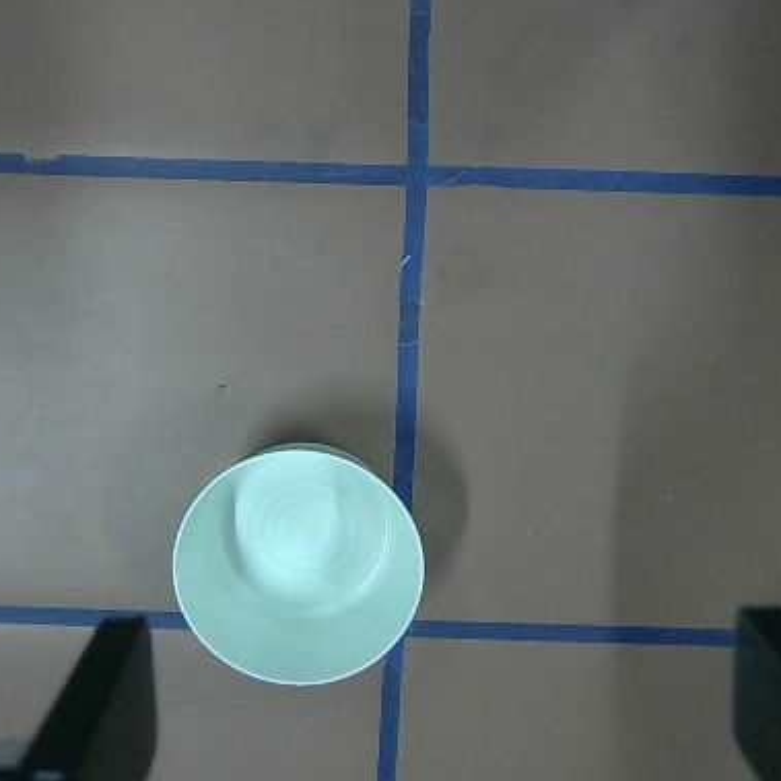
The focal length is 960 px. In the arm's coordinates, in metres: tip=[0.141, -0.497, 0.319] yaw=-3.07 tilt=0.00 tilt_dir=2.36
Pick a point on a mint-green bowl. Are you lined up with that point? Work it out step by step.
Mint-green bowl: pixel (299, 563)
Going straight down, the gripper lands at: (395, 340)
Gap right in the picture ≈ -0.052 m
Gap up in the picture ≈ -0.117 m
Picture right, in the arm's axes = (cos(yaw), sin(yaw)) = (cos(-3.07), sin(-3.07)) = (-0.997, -0.072)
Picture up, in the arm's axes = (-sin(yaw), cos(yaw)) = (0.072, -0.997)
Move = gap right × picture right + gap up × picture up = -0.052 × (-0.997, -0.072) + (-0.117) × (0.072, -0.997) = (0.043, 0.120) m
Target = tip + move = (0.141, -0.497) + (0.043, 0.120) = (0.184, -0.377) m
Length of the move = √(0.043² + 0.120²) = 0.127 m
Lined up (within 0.02 m)? 0.127 ≥ 0.02, so no
